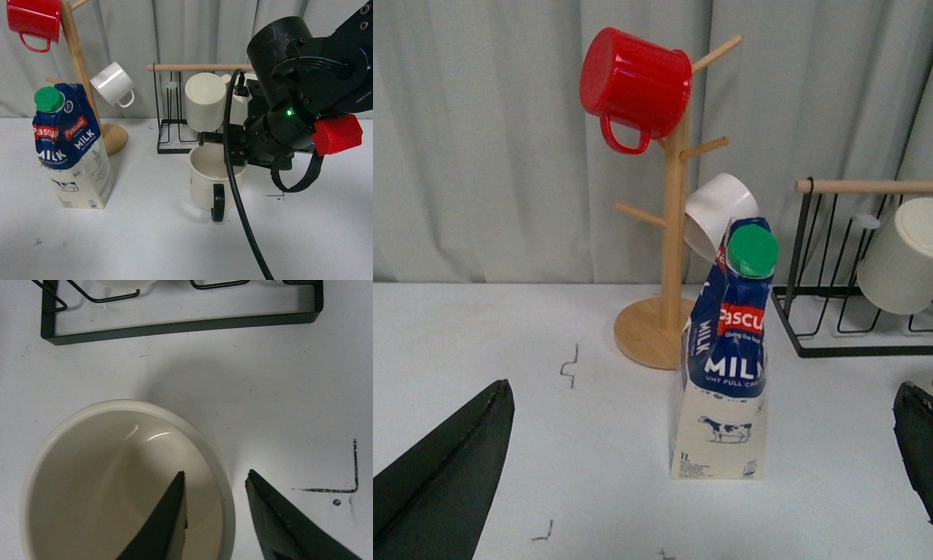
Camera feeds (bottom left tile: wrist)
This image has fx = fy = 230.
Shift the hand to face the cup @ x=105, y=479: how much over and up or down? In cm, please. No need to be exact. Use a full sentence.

Relative to where the gripper currently aims, the cup @ x=105, y=479 lies 6 centimeters to the left and 4 centimeters down.

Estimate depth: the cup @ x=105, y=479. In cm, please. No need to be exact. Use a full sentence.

In camera coordinates, the cup @ x=105, y=479 has a depth of 16 centimeters.

